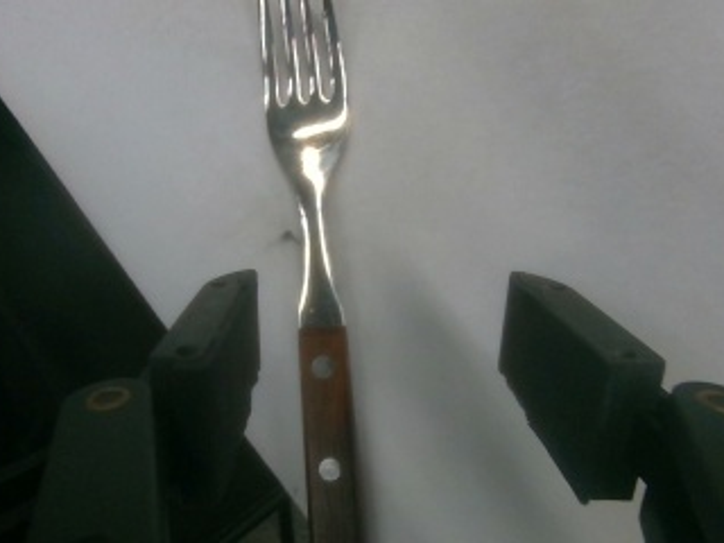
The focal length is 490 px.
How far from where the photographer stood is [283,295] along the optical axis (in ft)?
0.47

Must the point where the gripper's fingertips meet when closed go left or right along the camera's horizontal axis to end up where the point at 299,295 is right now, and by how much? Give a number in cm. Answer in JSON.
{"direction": "left", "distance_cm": 2.1}

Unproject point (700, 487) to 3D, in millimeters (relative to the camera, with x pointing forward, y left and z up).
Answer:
(55, -37, -24)

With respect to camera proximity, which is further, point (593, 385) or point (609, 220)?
point (609, 220)

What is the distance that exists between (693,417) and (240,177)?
0.12 meters

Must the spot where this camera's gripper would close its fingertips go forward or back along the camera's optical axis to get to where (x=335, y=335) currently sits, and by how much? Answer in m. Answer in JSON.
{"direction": "forward", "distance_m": 0.026}

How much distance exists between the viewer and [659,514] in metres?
0.07

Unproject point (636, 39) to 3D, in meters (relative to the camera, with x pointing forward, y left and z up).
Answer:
(0.142, -0.077, 0.066)

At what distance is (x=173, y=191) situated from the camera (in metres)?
0.15

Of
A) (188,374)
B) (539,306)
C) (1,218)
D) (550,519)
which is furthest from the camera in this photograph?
(1,218)

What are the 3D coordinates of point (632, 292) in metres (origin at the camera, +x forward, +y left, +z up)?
(0.139, -0.074, -0.006)

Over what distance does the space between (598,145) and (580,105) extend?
13 mm

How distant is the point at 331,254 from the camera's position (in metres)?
0.14

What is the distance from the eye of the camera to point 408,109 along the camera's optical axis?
0.473 ft

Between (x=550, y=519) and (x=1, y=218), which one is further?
(x=1, y=218)

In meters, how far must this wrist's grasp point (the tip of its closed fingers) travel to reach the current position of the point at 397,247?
0.03

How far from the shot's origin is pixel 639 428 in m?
0.07

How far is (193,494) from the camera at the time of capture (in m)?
0.07

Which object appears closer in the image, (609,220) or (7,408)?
(609,220)

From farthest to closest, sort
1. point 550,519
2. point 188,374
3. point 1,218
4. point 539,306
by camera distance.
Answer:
point 1,218, point 550,519, point 539,306, point 188,374

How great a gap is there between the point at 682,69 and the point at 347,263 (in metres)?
0.11

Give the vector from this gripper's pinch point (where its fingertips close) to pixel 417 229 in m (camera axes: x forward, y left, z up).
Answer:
(0.030, -0.013, 0.019)

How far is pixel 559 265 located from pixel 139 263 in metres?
0.12

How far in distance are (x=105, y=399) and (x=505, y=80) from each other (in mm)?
131

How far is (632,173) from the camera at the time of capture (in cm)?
14.0

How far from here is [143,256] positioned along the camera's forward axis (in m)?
0.15

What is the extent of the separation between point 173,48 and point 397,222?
0.09m
